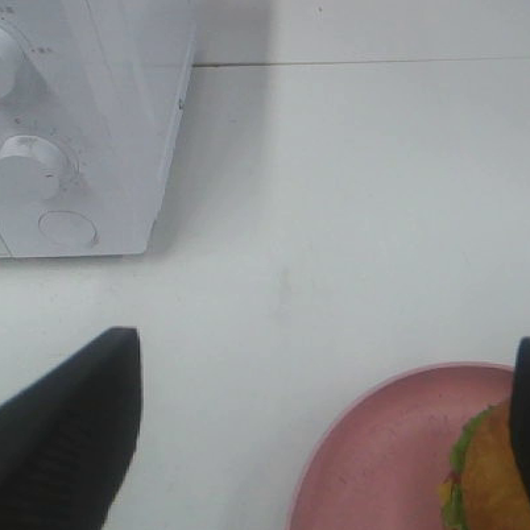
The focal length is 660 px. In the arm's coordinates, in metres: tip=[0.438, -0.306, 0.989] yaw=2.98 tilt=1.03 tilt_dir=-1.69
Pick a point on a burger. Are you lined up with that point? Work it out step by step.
Burger: pixel (487, 489)
Going straight down, the gripper lands: below the picture
Gap right in the picture ~ 0.050 m
Gap up in the picture ~ 0.035 m
Picture right, in the arm's axes = (cos(yaw), sin(yaw)) = (cos(2.98), sin(2.98)) = (-0.987, 0.161)
Picture up, in the arm's axes = (-sin(yaw), cos(yaw)) = (-0.161, -0.987)
Move = gap right * picture right + gap up * picture up = 0.050 * (-0.987, 0.161) + 0.035 * (-0.161, -0.987) = (-0.055, -0.026) m
Goal = tip + move = (0.438, -0.306) + (-0.055, -0.026) = (0.383, -0.332) m
Length of the move = sqrt((-0.055)**2 + (-0.026)**2) = 0.061 m
Lined up (within 0.02 m)? 0.061 >= 0.02, so no
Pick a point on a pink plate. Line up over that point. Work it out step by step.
Pink plate: pixel (365, 460)
Going straight down, the gripper lands: below the picture
Gap right in the picture ~ 0.001 m
Gap up in the picture ~ 0.069 m
Picture right, in the arm's axes = (cos(yaw), sin(yaw)) = (cos(2.98), sin(2.98)) = (-0.987, 0.161)
Picture up, in the arm's axes = (-sin(yaw), cos(yaw)) = (-0.161, -0.987)
Move = gap right * picture right + gap up * picture up = 0.001 * (-0.987, 0.161) + 0.069 * (-0.161, -0.987) = (-0.012, -0.068) m
Goal = tip + move = (0.438, -0.306) + (-0.012, -0.068) = (0.426, -0.374) m
Length of the move = sqrt((-0.012)**2 + (-0.068)**2) = 0.069 m
Already lined up (within 0.02 m)? 0.069 >= 0.02, so no
